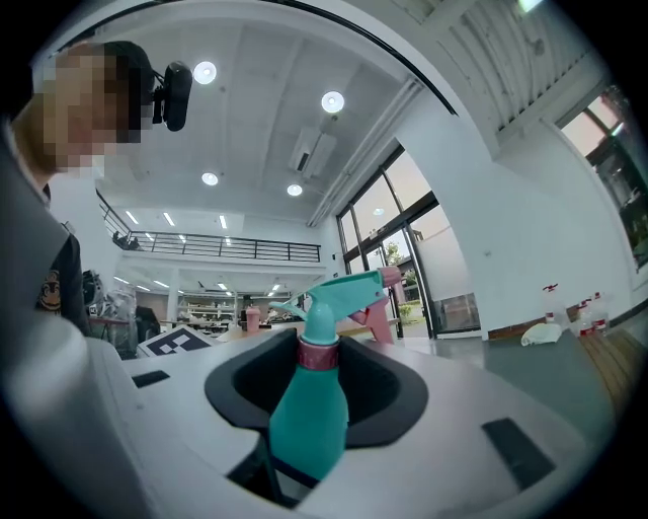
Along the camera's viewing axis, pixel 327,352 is 9.3 cm out.
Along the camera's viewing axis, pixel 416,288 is 280.8 cm out.
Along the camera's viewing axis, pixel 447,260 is 217.5 cm out.
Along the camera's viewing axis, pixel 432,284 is 239.5 cm out.
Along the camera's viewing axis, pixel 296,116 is 257.0 cm out.
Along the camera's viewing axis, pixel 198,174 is 310.8 cm out.
